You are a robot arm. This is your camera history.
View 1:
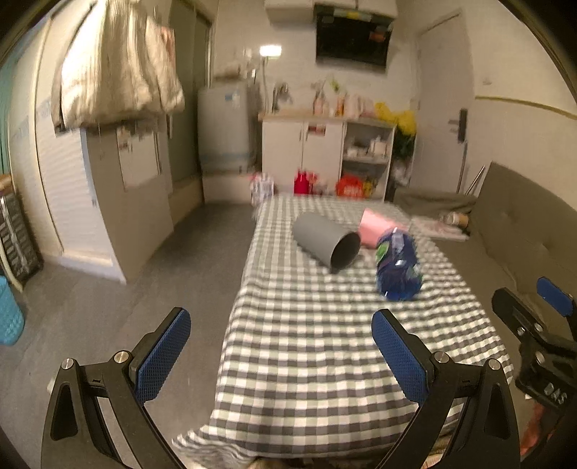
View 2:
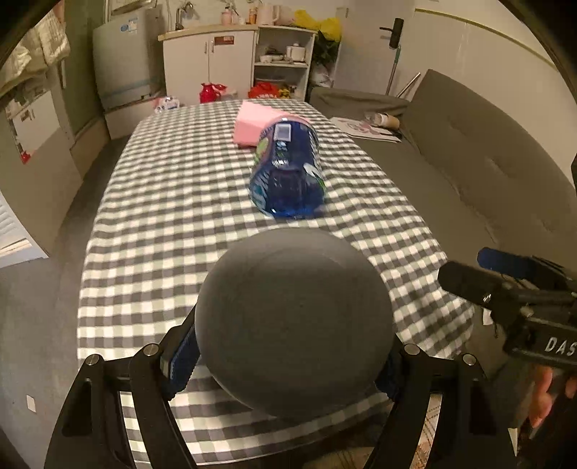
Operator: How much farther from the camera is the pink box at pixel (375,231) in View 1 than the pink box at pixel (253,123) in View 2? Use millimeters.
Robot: 116 millimetres.
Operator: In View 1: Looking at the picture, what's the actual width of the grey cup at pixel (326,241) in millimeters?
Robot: 68 millimetres.
